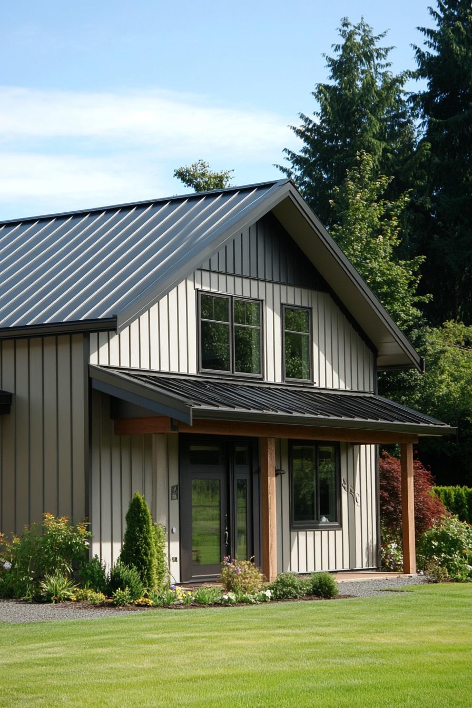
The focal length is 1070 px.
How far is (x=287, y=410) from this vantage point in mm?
17828

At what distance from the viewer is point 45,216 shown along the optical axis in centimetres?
2338

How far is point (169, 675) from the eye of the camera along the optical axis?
359 inches

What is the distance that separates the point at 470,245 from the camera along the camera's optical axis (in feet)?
151

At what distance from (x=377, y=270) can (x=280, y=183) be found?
12.8 meters

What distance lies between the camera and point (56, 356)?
17.2 m

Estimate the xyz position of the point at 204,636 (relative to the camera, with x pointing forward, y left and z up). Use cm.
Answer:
(1132, 33, -299)

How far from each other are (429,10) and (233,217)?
119 feet

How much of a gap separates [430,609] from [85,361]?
6.46 meters

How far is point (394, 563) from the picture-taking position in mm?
22828

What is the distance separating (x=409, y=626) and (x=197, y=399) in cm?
543

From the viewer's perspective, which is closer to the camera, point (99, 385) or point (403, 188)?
point (99, 385)

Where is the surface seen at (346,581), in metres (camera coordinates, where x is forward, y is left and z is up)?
(19.64, -2.04, -4.19)

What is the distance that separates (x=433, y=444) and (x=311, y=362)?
12.5m

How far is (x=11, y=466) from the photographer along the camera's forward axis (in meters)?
17.5

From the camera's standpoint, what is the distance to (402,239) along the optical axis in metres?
44.8

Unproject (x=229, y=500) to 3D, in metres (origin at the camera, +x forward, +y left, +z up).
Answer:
(19.30, 0.11, -2.65)

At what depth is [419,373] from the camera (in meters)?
33.3

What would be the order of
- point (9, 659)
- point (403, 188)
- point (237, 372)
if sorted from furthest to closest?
point (403, 188) → point (237, 372) → point (9, 659)

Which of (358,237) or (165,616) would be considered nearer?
(165,616)

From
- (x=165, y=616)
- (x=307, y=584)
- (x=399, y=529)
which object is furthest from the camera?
(x=399, y=529)

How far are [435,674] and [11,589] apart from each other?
862cm

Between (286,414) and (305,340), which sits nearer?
(286,414)
